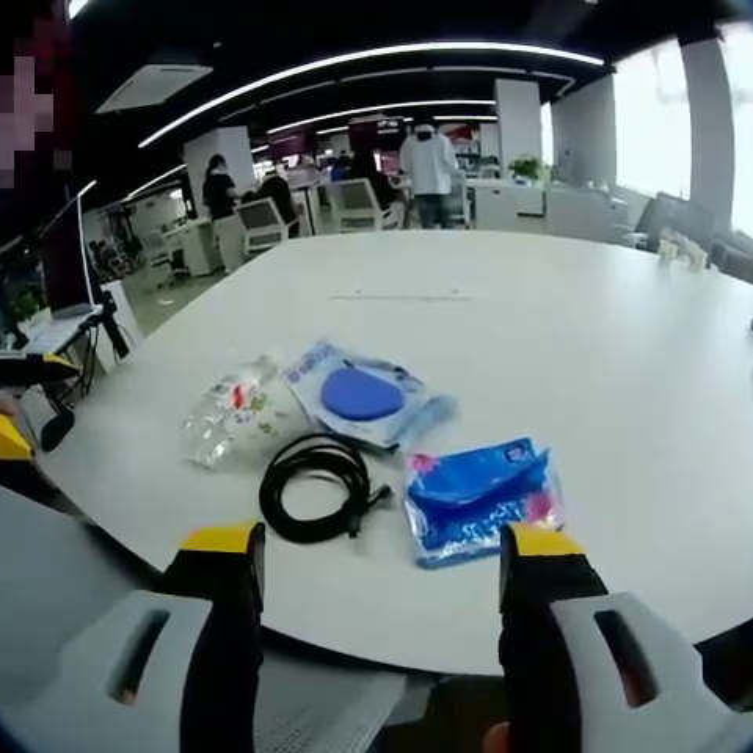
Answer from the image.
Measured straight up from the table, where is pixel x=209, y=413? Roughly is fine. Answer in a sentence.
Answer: It's 0.04 m up.
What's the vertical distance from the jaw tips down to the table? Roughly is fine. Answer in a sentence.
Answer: The tips are 0.14 m up.
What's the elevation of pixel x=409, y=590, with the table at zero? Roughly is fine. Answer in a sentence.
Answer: It's 0.00 m up.
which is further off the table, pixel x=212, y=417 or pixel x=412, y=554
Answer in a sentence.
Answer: Pixel x=212, y=417 is higher.
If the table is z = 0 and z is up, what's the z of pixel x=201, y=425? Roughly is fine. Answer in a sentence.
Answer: Its height is 0.04 m.
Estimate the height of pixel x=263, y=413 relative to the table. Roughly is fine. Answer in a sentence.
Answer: It's 0.05 m up.
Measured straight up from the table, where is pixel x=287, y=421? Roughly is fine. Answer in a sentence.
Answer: It's 0.04 m up.
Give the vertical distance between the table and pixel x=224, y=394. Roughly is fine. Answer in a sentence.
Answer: It's 0.05 m up.
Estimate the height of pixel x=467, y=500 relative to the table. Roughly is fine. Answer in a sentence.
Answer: It's 0.02 m up.
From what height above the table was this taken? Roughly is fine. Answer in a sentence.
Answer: It's 0.26 m up.
